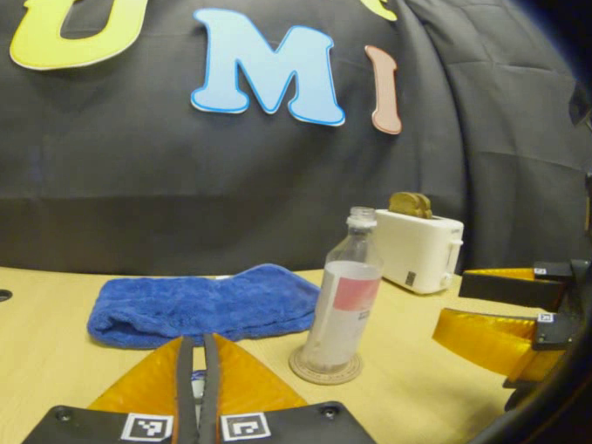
[INFO] the spot at <358, 374> depth from viewpoint: 28.4 centimetres
[INFO] farther target (the bottle located at <343, 300>, the spot at <281, 249>): the spot at <281, 249>
[INFO] the spot at <255, 13> z-depth: 57.8 centimetres
[INFO] camera-to-spot at <65, 110> distance: 41.9 centimetres
[INFO] Distance (the bottle located at <343, 300>, the spot at <170, 316>): 23.5 centimetres
[INFO] camera depth of the spot at <227, 356>: 11.1 centimetres
[INFO] estimated depth of the spot at <170, 316>: 33.6 centimetres
[INFO] the spot at <399, 174> observed depth: 83.9 centimetres
